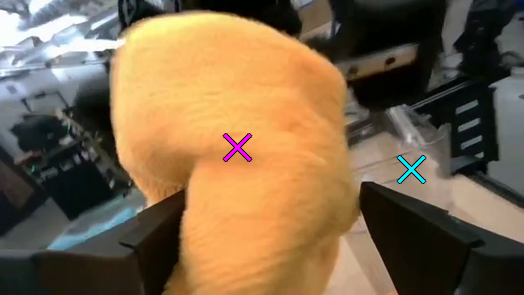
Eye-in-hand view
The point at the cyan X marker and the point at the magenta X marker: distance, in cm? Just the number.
42.8
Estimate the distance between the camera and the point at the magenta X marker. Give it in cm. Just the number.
7.7
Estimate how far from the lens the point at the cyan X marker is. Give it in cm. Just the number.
42.6
